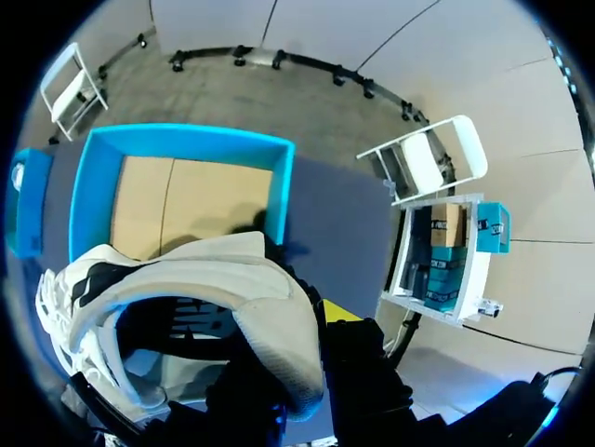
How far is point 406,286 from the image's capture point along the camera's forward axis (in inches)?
51.86

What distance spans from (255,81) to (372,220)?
1.341 meters

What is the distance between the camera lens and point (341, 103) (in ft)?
4.406

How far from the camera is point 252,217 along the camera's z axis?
0.369 metres

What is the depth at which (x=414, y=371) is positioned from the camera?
4.092 ft

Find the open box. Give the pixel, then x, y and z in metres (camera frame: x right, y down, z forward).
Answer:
(186, 140), at (-0.192, -0.138, 0.237)

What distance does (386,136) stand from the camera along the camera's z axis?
59.35 inches

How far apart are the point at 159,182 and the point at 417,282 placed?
1.493 metres

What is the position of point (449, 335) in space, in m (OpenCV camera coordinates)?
(1.163, 0.889, 1.146)

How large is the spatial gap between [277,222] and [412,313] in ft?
6.300

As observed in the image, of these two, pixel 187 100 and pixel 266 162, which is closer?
pixel 266 162

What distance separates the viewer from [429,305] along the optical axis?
1.068m

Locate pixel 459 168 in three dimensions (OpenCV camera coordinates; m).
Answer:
(1.773, -0.723, 1.743)

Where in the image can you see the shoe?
(186, 279)

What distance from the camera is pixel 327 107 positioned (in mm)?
1298

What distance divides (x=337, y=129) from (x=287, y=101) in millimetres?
433

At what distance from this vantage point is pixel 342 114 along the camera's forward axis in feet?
4.412

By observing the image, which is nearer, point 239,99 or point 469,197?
point 469,197

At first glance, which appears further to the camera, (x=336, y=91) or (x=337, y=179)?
(x=336, y=91)
